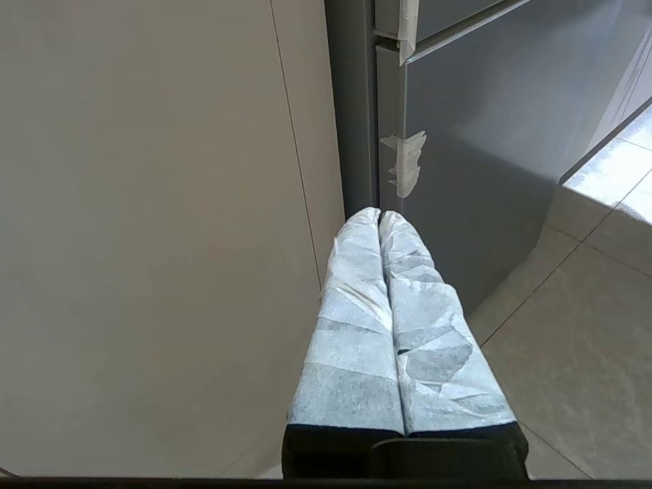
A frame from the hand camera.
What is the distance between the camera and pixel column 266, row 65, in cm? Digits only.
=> 51.7
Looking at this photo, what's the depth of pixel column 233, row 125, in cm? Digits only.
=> 53.1
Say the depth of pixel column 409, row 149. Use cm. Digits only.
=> 62.2
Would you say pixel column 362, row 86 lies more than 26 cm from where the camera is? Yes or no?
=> yes
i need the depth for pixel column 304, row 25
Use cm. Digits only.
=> 52.4
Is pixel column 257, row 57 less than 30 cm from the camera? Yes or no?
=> no
